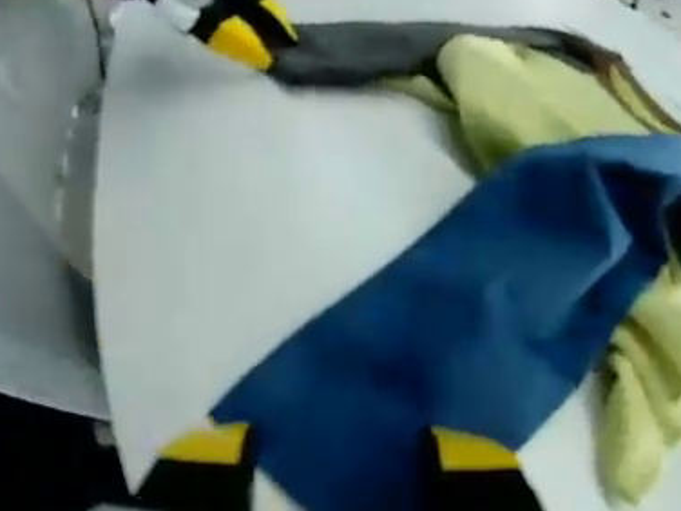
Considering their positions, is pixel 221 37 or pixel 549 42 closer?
pixel 221 37

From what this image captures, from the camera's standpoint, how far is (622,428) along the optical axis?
0.12 metres

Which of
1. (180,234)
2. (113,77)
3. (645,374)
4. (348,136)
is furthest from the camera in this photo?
(113,77)

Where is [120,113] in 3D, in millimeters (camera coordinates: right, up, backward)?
(-168, 109, -241)

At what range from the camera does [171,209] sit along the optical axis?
0.601ft

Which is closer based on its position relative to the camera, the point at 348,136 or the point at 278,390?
the point at 278,390

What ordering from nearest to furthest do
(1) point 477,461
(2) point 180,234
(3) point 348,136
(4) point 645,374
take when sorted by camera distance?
(1) point 477,461
(4) point 645,374
(2) point 180,234
(3) point 348,136

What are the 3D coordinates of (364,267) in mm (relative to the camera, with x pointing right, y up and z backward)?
(11, -5, -164)

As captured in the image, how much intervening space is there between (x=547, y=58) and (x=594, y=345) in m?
0.31

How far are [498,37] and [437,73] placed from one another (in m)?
0.14

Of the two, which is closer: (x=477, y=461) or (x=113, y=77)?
(x=477, y=461)

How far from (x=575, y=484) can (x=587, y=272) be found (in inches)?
3.30

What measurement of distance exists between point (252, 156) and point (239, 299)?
91 millimetres

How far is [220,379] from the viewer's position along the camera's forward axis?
0.440ft

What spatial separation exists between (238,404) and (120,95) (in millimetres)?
271

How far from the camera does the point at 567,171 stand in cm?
13.6

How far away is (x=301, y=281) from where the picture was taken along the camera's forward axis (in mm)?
159

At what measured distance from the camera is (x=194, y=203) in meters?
0.18

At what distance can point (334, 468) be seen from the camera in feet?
0.37

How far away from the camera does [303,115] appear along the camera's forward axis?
0.23 m

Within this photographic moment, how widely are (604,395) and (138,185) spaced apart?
0.851ft

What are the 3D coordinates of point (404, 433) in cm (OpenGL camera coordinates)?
(2.2, -6.0, -11.7)

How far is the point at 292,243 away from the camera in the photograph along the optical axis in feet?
0.56
